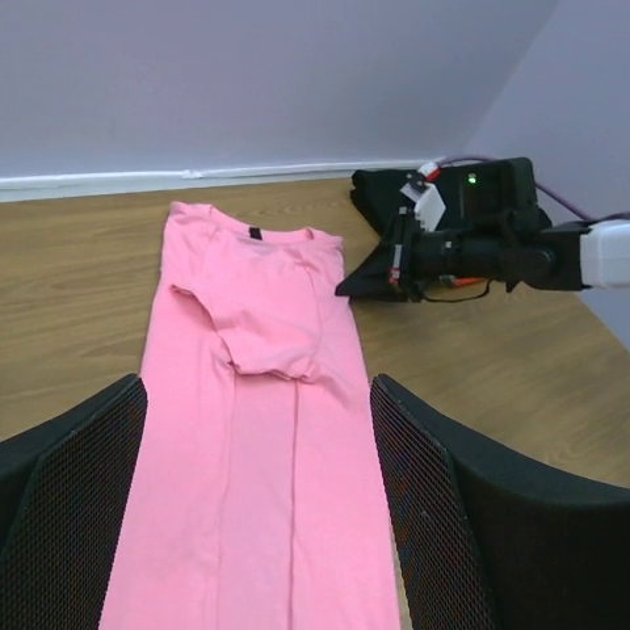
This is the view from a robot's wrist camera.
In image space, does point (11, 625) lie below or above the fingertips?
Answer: below
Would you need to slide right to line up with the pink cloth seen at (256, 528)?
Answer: no
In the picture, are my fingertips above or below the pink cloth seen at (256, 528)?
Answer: above
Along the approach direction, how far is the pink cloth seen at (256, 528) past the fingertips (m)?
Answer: 0.060
